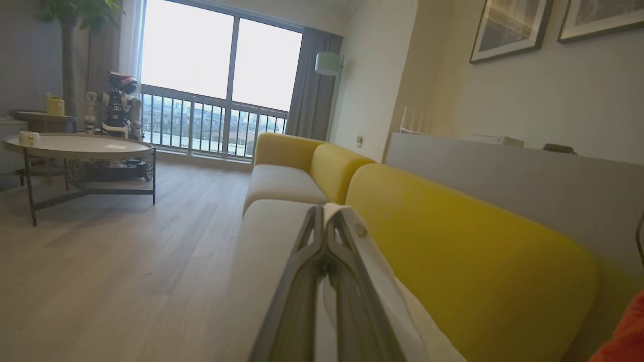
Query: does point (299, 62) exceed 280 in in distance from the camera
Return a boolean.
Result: false
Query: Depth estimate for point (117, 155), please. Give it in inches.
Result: 57.9 in
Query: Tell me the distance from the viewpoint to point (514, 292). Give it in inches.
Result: 22.0 in
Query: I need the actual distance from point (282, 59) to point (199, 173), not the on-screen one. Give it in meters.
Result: 1.965 m
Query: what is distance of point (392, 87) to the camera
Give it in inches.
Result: 71.6 in
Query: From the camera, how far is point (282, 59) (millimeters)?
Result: 3499 mm
